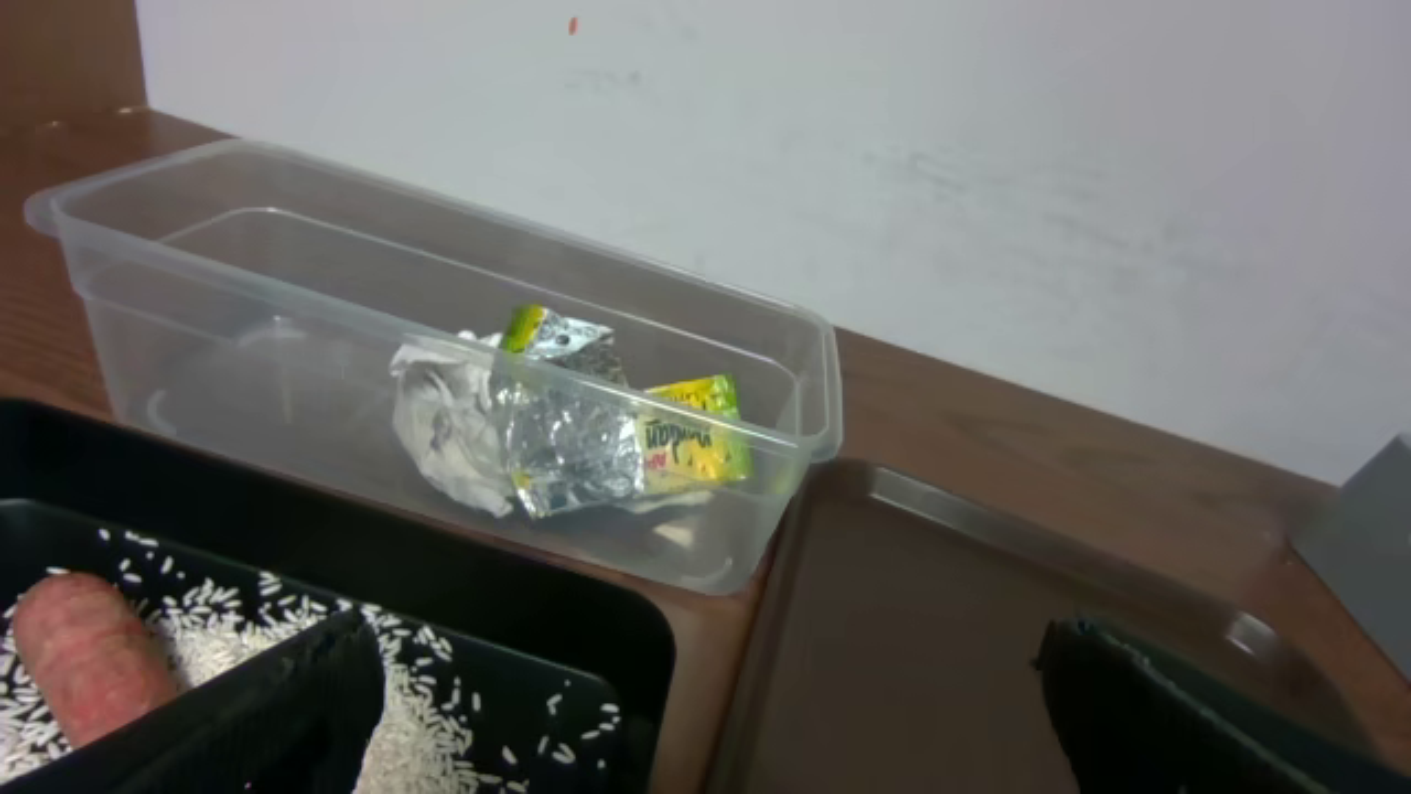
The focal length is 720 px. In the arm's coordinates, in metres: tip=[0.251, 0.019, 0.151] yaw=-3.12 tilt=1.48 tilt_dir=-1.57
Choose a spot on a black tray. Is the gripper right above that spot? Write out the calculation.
Black tray: at (552, 631)
Where the gripper would land: below the picture
Error right in the picture ≈ -0.018 m
Error up in the picture ≈ 0.121 m
Picture right, in the arm's axes = (cos(yaw), sin(yaw)) = (cos(-3.12), sin(-3.12)) = (-1.000, -0.022)
Picture up, in the arm's axes = (-sin(yaw), cos(yaw)) = (0.022, -1.000)
Move = error right · picture right + error up · picture up = -0.018 · (-1.000, -0.022) + 0.121 · (0.022, -1.000) = (0.021, -0.121) m
Target = tip + move = (0.251, 0.019) + (0.021, -0.121) = (0.272, -0.102) m
Length of the move = √(0.021² + (-0.121)²) = 0.123 m
Lined up (within 0.02 m)? 0.123 ≥ 0.02, so no
